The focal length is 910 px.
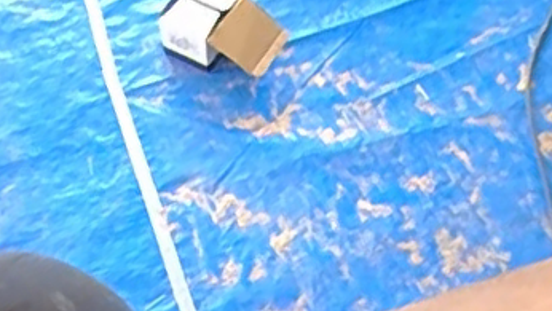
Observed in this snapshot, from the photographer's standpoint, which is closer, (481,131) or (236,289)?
(236,289)

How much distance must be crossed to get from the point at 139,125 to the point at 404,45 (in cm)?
53.1

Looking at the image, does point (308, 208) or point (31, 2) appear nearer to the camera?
point (308, 208)

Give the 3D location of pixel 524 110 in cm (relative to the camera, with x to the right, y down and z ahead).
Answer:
(45.0, -8.1, 167.5)

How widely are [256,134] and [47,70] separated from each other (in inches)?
16.83

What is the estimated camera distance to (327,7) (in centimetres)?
180.9

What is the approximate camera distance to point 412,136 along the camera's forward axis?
1.66 meters

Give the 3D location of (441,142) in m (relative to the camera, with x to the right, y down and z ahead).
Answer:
(0.295, -0.023, 1.644)

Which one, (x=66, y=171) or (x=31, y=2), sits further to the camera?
(x=31, y=2)

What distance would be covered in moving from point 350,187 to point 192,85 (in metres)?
0.36

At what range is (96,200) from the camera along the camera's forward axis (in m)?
1.60

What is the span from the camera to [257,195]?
159.3cm

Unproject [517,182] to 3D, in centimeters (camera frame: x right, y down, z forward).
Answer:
(42.1, 4.7, 160.8)

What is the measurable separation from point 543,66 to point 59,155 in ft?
2.99

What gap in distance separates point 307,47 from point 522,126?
424 mm

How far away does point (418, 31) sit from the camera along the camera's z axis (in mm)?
1778

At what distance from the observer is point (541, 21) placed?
1.78m

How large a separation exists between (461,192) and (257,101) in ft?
1.31

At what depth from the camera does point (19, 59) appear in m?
1.74

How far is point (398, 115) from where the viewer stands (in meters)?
1.68

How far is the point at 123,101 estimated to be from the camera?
1.71m
